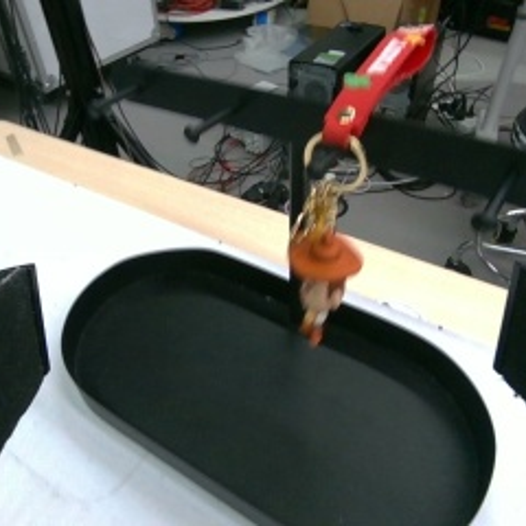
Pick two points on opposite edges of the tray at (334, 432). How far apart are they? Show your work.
Physical span ≈ 29.1 cm
Edges: (69, 318), (487, 488)
Apparent span = √((487 − 69)² + (488 − 318)²) = 451 px
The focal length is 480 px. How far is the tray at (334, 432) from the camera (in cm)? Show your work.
Distance = focal length × physical span ÷ apparent span = 480 × 29.1 ÷ 451 = 31.0 cm
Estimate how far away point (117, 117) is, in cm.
145.6
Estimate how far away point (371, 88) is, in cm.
21.1
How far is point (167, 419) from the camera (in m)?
0.320
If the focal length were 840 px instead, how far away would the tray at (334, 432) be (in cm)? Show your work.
Distance = focal length × physical span ÷ apparent span = 840 × 29.1 ÷ 451 = 54.2 cm
